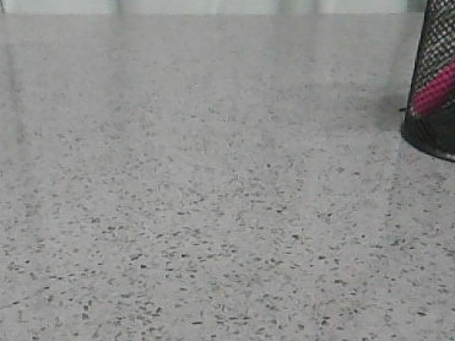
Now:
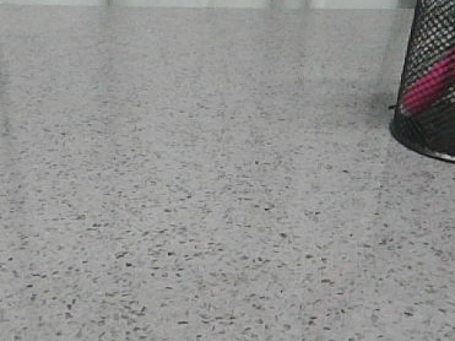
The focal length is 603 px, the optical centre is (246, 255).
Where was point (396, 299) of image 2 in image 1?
[409, 299]
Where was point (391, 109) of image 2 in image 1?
[402, 112]
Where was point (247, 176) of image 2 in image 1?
[259, 178]
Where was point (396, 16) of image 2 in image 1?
[406, 20]
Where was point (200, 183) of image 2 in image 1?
[213, 186]
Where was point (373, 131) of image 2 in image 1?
[384, 134]
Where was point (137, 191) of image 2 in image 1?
[151, 195]
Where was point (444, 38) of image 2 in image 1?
[454, 41]
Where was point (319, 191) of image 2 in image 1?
[331, 193]
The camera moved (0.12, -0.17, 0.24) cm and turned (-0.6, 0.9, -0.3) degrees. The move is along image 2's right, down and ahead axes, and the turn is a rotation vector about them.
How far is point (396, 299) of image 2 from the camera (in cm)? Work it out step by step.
Match in image 1: (409, 299)
Lens distortion: small
With the camera's turn undone = (409, 299) rotated by (0.6, -0.9, 0.3) degrees = (399, 293)
Disparity in y = 293 - 299 = -6 px, too small to triangulate
Depth ≈ 22.4 cm
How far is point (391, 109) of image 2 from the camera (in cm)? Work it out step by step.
Match in image 1: (402, 112)
Lens distortion: small
With the camera's turn undone = (402, 112) rotated by (0.6, -0.9, 0.3) degrees = (393, 107)
Disparity in x = 393 - 391 = 2 px, too small to triangulate
Depth ≈ 38.4 cm
